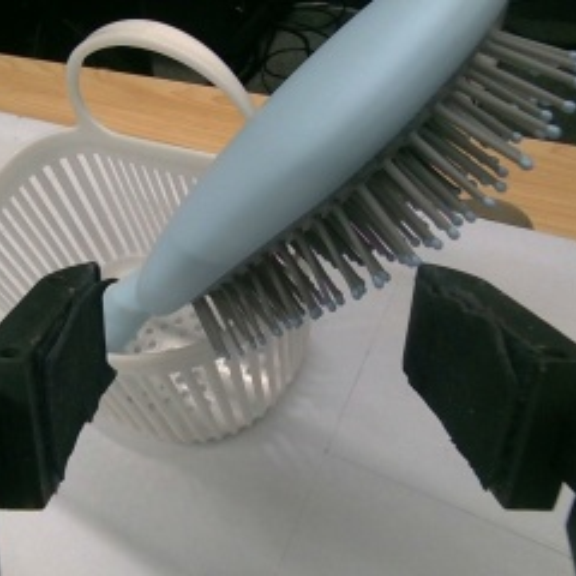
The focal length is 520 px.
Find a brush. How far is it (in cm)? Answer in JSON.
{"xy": [382, 135], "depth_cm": 8.3}
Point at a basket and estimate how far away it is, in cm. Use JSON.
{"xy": [75, 207], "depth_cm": 25.2}
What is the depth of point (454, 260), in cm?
26.6
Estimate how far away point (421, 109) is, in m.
0.09
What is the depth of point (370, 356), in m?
0.24
